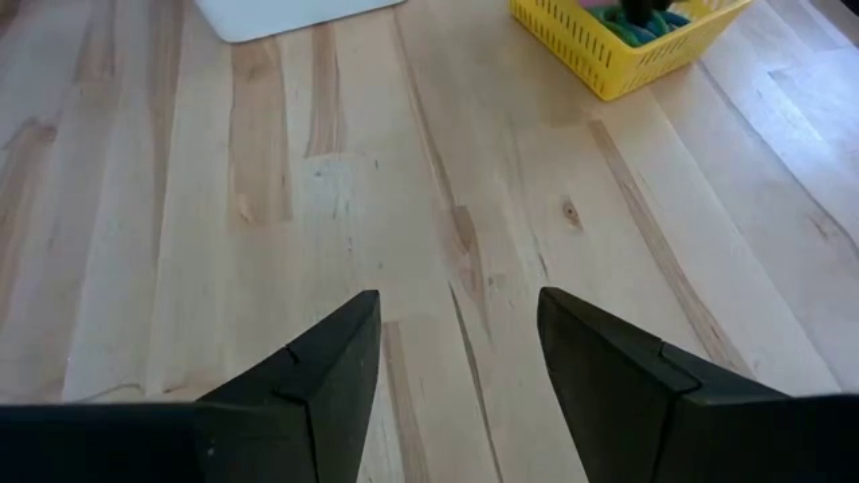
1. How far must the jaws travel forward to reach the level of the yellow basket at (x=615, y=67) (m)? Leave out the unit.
0.217
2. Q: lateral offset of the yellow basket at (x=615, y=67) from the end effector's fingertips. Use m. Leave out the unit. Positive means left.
-0.115
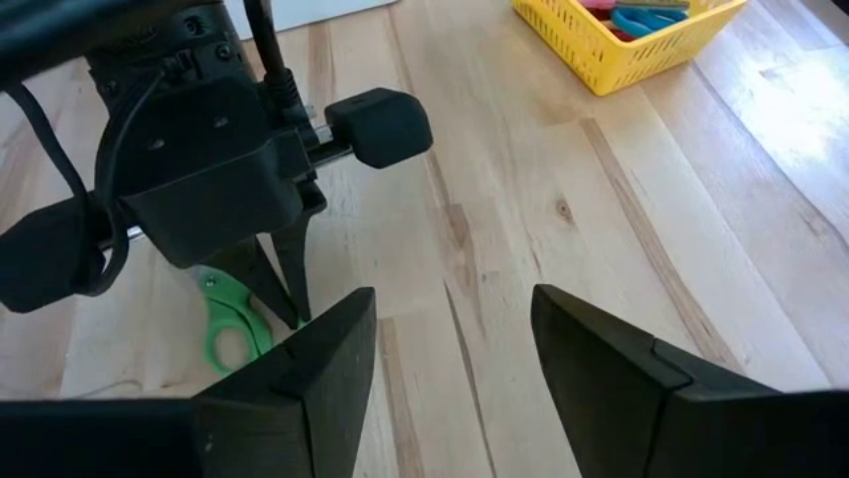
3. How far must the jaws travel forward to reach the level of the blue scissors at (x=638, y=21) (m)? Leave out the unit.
0.274
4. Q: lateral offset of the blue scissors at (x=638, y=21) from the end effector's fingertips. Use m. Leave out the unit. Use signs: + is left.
-0.157
